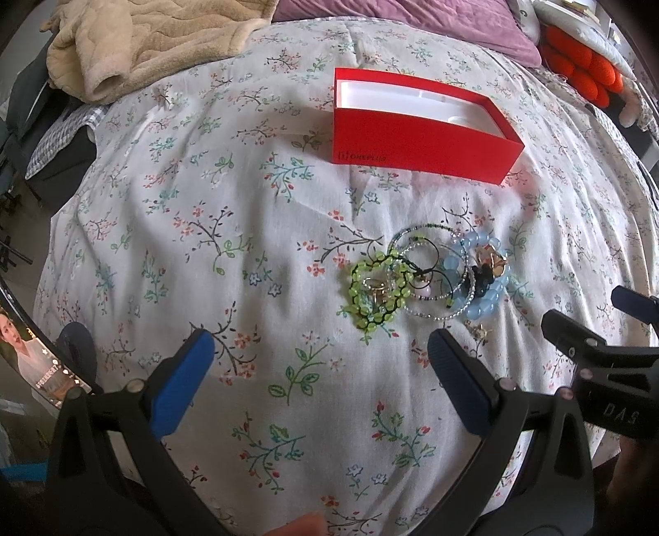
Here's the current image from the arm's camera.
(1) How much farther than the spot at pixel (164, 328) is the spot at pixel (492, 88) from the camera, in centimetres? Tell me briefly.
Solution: By about 13.0cm.
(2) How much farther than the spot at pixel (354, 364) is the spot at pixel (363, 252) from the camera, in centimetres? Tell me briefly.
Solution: By about 3.5cm.
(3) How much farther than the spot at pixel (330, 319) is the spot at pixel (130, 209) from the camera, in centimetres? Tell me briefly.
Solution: By about 5.8cm.
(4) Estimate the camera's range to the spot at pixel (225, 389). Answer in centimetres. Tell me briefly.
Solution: Roughly 13.3cm.
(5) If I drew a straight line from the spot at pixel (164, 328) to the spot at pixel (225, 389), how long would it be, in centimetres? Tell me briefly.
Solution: Somewhere around 6.7cm.
